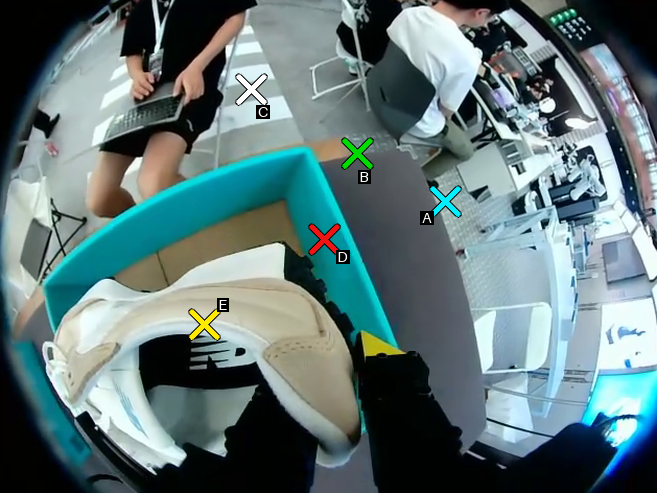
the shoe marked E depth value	3 in
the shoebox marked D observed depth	10 in
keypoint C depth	46 in
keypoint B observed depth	53 in
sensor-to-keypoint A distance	62 in
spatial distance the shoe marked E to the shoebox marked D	7 in
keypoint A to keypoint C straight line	67 in
